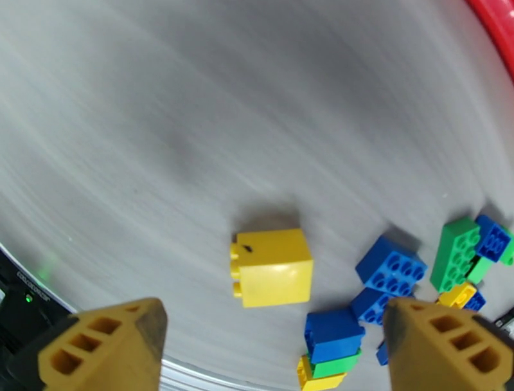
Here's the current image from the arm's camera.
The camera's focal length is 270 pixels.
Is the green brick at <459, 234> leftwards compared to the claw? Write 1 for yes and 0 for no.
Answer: 0
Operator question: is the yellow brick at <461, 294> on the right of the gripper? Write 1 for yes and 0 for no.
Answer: 1
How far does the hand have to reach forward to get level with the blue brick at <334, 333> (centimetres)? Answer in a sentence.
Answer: The blue brick at <334, 333> lies ahead of the gripper tips, along the gripper axis, by 4.8 cm.
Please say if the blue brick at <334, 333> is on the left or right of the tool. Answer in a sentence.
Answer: The blue brick at <334, 333> is positioned to the gripper's right.
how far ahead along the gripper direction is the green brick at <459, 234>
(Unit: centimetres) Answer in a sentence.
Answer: For the fingertips to be even with the green brick at <459, 234>, the arm must advance 7.3 cm.
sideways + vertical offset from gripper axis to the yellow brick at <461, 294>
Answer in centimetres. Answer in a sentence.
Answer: The in-plane displacement from the gripper axis to the yellow brick at <461, 294> amounts to 18.9 cm to the right and 9.9 cm down.
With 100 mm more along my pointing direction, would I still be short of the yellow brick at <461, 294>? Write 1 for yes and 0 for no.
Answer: 0
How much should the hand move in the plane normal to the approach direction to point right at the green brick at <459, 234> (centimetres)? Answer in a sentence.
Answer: In the gripper's own frame, pointing the fingers straight at the green brick at <459, 234> calls for a shift of 14.8 cm to the right and 2.5 cm down.
